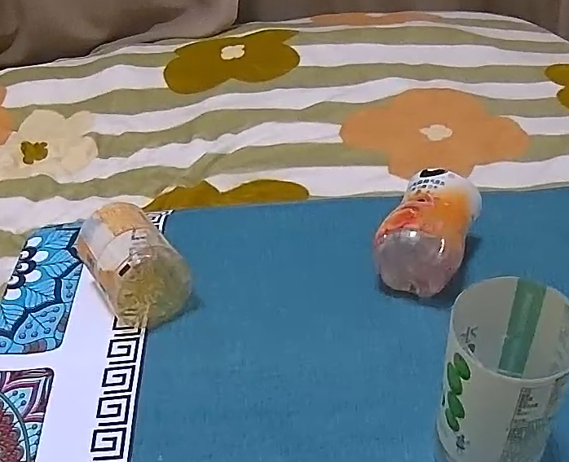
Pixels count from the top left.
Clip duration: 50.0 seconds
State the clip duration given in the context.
50.0 seconds
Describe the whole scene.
Two small plastic bottles with orange on their labels lie on their sides on a teal surface, and a translucent cup with green markings stands near the lower right. At the left is a white strip with a dark geometric border and colourful decorative panels. Behind them is a striped fabric with large flowers.
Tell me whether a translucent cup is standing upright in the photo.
Yes, a translucent cup is standing upright.
What's the spatial distance between the teal cloth located at [288, 424] and the flowered quilt located at [231, 123], in m? Just the number.
0.730
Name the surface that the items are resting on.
A teal mat or cloth with a patterned border
